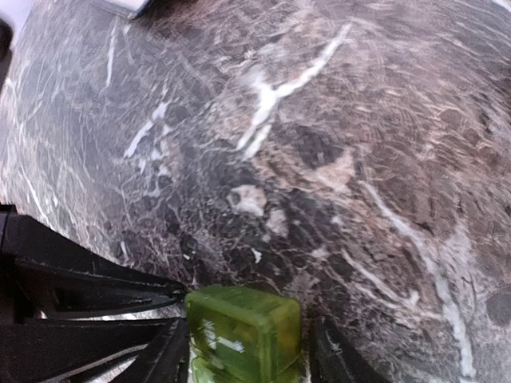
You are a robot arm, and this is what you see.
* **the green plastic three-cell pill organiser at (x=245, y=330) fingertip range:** 0.5 in
